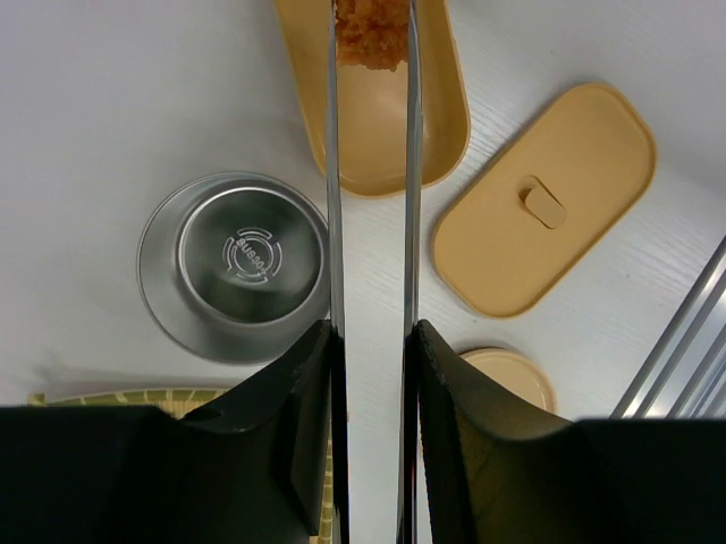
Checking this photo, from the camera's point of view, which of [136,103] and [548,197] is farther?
[548,197]

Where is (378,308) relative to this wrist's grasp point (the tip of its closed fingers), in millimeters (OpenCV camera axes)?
(6, 8, 186)

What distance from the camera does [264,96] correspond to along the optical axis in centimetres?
29.6

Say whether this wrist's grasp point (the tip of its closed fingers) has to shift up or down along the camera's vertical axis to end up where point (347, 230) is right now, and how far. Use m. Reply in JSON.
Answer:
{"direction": "up", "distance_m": 0.050}

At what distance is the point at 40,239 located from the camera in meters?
0.293

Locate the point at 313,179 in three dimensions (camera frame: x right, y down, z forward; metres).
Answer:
(-0.039, -0.065, 0.310)

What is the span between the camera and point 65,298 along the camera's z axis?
11.91 inches

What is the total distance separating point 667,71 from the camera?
33.1 cm

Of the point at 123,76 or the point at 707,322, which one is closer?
the point at 123,76

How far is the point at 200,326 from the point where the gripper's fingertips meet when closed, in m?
0.189

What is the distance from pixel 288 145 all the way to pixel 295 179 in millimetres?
23

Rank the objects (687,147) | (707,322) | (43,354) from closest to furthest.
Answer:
(43,354) → (687,147) → (707,322)

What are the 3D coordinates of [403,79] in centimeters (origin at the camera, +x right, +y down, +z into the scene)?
(2.4, -13.2, 30.3)

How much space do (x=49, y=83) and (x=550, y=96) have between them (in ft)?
1.109

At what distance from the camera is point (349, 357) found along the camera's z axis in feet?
1.113

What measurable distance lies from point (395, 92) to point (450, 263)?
0.419ft

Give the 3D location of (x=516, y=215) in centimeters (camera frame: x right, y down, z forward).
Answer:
(11.0, -4.2, 33.0)

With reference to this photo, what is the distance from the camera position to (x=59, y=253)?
0.973ft

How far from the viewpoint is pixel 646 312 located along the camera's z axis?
1.208ft

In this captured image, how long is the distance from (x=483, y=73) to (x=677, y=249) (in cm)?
21.8

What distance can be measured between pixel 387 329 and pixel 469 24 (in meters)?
0.225

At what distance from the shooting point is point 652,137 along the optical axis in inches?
12.94

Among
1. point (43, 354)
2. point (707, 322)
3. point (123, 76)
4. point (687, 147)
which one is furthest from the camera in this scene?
point (707, 322)

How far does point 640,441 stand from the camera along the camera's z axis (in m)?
0.032

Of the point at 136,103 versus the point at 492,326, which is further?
the point at 492,326

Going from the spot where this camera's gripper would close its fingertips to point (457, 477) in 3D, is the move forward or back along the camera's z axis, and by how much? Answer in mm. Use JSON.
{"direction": "back", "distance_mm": 93}

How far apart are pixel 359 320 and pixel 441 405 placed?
257 mm
